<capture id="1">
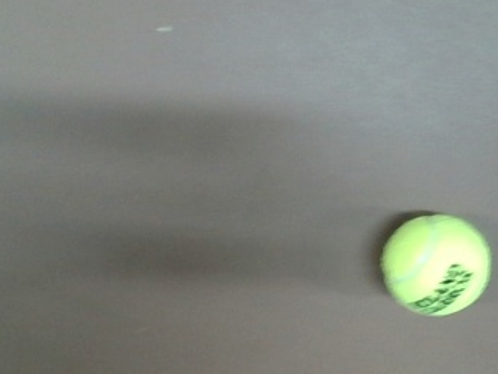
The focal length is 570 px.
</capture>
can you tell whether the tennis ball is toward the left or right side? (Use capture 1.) right
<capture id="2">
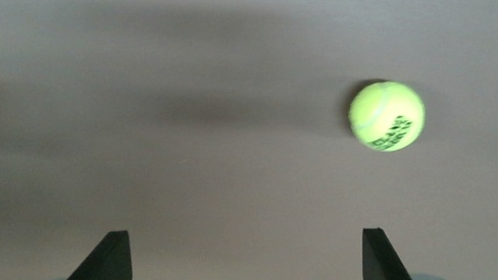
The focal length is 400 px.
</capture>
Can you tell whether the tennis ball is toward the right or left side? right
